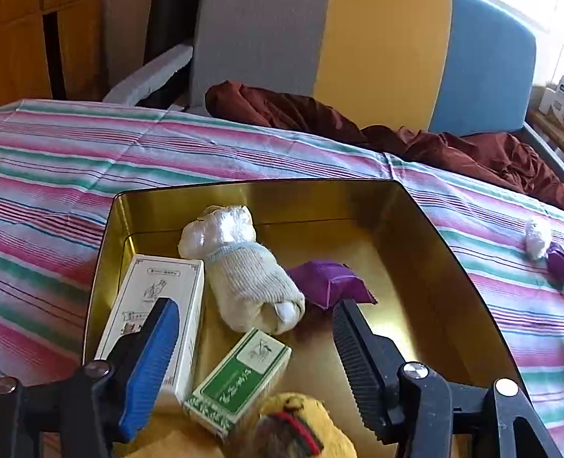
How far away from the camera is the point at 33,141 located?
387mm

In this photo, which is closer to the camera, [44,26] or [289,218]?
[289,218]

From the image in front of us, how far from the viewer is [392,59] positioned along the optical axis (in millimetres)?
825

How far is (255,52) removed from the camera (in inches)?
33.55

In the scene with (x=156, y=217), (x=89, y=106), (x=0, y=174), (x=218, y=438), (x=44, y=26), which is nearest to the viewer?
(x=218, y=438)

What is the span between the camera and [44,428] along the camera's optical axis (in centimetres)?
5.5

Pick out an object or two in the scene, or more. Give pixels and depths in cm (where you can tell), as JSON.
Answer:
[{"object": "maroon blanket", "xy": [444, 143]}, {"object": "green box", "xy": [240, 379], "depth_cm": 17.7}, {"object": "purple packet", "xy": [326, 277], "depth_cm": 24.5}, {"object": "rolled white sock", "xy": [246, 272], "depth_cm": 22.8}, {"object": "gold tin", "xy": [257, 186], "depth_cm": 29.3}, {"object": "white box", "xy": [171, 279], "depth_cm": 20.2}]

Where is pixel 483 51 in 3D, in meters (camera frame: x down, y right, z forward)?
(-0.539, 0.643, 0.776)

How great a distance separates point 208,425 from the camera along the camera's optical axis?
0.155m

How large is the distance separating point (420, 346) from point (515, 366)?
0.086 meters

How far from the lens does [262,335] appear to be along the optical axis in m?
0.202

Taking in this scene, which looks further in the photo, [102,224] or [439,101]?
[439,101]

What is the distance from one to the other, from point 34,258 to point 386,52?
94.7 centimetres

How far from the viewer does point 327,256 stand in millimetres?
306

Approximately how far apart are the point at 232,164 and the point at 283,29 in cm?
64.7

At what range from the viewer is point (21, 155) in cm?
36.0

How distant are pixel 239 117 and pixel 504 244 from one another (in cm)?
43.8

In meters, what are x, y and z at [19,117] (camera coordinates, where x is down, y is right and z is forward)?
(-0.205, -0.482, 0.438)
